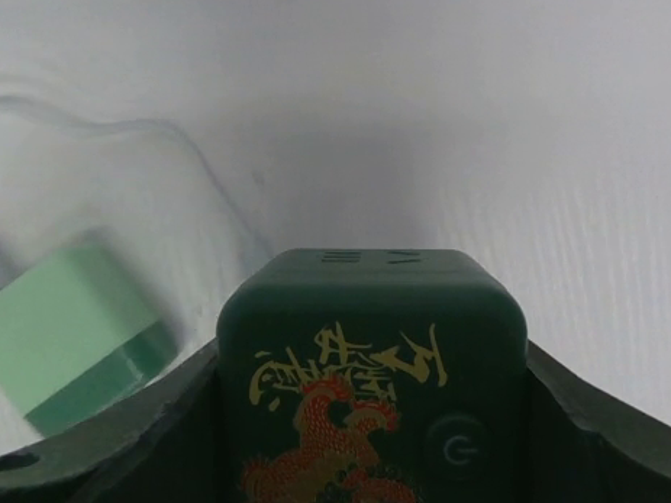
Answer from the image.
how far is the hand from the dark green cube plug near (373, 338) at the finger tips 4.2 centimetres
